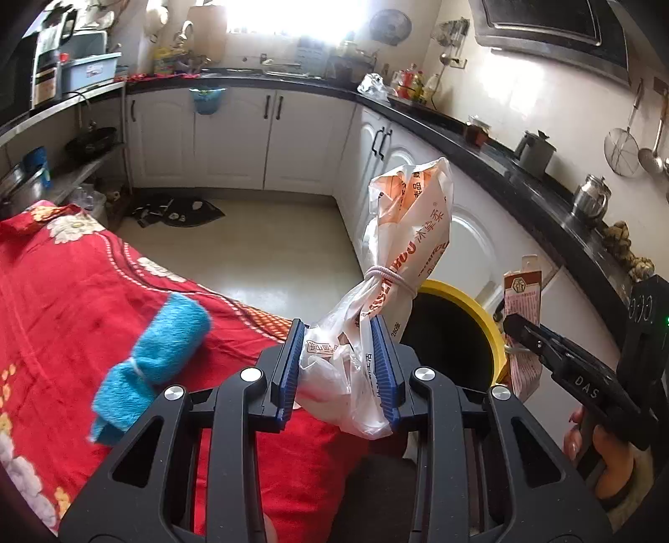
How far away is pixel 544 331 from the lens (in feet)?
0.470

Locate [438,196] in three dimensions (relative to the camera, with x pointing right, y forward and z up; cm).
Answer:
(6.0, 13.7, 4.0)

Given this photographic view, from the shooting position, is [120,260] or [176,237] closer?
[120,260]

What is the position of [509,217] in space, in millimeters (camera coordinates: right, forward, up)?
(321, 388, 89)

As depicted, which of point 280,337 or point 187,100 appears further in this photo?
point 187,100

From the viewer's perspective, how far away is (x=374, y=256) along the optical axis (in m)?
0.145

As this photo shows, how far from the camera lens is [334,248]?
4.309 feet

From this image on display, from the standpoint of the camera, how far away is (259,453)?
16.1 cm

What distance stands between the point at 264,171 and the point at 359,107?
625 mm

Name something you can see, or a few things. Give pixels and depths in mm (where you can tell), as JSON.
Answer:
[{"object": "red flowered blanket", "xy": [105, 301]}, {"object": "tied plastic bag", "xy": [402, 234], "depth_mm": 141}]

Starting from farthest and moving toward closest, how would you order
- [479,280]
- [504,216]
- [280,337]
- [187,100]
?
[187,100], [479,280], [504,216], [280,337]

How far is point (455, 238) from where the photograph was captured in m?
0.541

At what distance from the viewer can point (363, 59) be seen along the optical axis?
1299 millimetres

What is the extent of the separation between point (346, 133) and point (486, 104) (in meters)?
0.785

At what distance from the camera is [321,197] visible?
152.5 centimetres

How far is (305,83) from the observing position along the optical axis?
1037mm

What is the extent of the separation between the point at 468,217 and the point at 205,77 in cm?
130.9

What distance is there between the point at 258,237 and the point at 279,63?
118.9 cm
